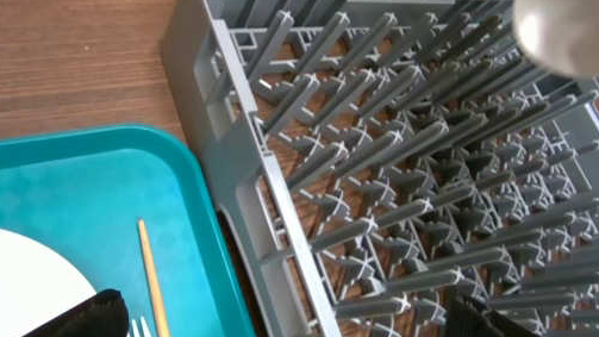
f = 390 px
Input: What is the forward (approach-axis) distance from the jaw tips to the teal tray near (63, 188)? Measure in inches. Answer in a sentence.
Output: Looking down the gripper's axis, the fingertips are behind the teal tray near (63, 188) by 6.3 in.
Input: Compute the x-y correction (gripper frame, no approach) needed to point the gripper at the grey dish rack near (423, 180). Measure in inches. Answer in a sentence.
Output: The alignment correction needed for the grey dish rack near (423, 180) in the tool frame is 5.0 in right and 3.6 in down.
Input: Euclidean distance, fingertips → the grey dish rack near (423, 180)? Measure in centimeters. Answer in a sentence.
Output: The separation between the fingertips and the grey dish rack near (423, 180) measures 29.5 cm.
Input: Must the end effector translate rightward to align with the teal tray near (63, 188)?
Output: nope
